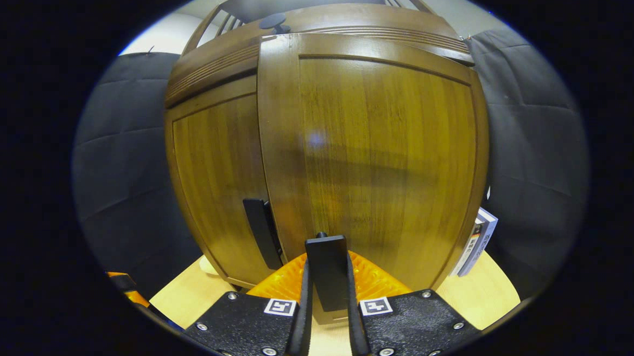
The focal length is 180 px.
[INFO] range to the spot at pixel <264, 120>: 12.0 centimetres
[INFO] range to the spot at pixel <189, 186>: 19.1 centimetres
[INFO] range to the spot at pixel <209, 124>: 15.7 centimetres
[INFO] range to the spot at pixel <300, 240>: 14.9 centimetres
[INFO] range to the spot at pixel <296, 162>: 13.0 centimetres
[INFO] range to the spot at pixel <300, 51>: 10.6 centimetres
